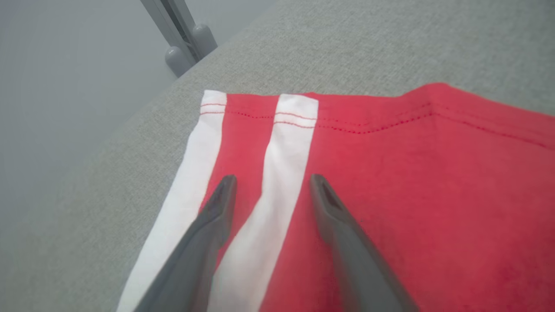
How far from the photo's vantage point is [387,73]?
0.435 ft

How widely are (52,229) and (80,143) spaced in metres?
0.318

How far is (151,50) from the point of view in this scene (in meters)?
0.377

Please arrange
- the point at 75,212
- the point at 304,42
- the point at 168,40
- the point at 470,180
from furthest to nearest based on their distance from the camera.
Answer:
1. the point at 168,40
2. the point at 304,42
3. the point at 75,212
4. the point at 470,180

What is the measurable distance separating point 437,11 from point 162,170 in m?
0.225

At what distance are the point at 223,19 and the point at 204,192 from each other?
1.566 feet

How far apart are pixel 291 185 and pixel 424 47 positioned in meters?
0.130

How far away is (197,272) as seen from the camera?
0.061 metres

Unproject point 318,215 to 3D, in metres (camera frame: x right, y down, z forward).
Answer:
(0.016, 0.020, 0.086)

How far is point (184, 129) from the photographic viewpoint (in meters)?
0.141

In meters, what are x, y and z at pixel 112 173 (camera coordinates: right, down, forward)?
(-0.110, 0.005, 0.138)

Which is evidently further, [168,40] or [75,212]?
[168,40]

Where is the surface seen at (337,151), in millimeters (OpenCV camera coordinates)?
(30, -7, 111)

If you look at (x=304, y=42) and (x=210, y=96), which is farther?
(x=304, y=42)

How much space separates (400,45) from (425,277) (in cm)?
14.2

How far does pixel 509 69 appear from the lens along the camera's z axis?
0.399 feet

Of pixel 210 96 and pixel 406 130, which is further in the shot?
pixel 210 96

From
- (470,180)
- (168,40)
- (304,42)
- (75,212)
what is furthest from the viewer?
(168,40)

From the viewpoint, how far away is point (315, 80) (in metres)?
0.139

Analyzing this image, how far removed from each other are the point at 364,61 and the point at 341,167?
0.268ft

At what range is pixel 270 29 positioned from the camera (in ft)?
0.590

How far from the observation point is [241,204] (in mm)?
107

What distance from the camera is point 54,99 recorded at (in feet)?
0.988
